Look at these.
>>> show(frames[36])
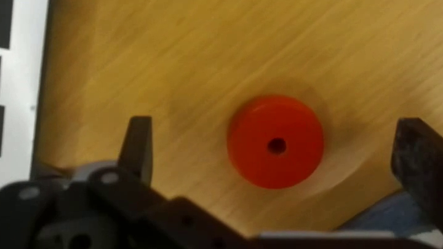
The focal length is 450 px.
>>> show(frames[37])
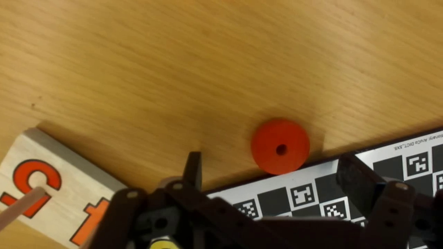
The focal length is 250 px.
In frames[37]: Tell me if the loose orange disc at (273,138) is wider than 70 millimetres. No.
